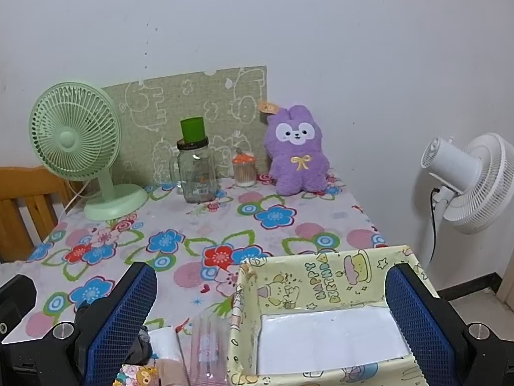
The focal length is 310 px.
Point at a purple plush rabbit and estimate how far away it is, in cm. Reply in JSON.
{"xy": [293, 139], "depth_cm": 69.5}
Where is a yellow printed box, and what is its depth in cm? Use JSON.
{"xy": [326, 280], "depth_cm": 33.6}
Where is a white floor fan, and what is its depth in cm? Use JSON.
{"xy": [479, 175], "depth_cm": 66.2}
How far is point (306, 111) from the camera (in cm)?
75.1
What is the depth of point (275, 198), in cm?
68.5
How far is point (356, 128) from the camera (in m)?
0.806
